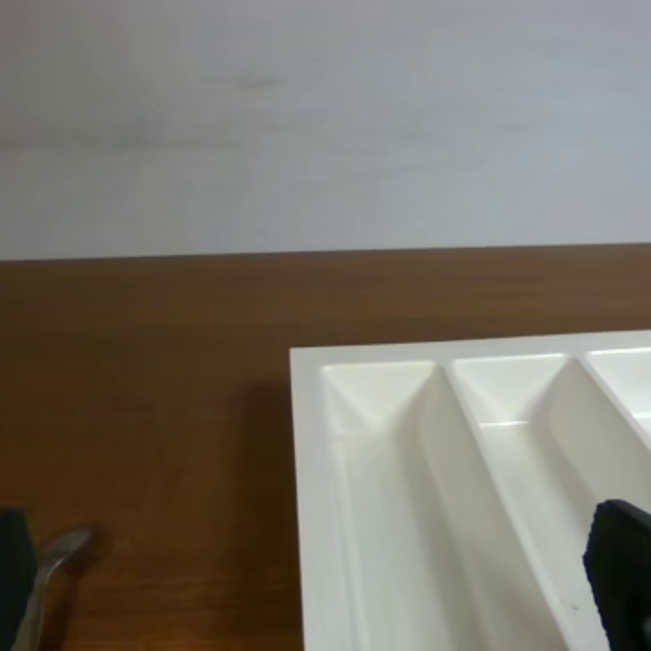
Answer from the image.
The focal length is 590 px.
Input: hmm, the spoon near column 62, row 548... left of my hand or right? Reply in plain English.
Output: Left, as far as I can tell.
Input: The spoon near column 62, row 548 — how far ahead of the fingertips along the approach axis in cm? Reply in plain English.
Output: 14.2 cm in the pointing direction.
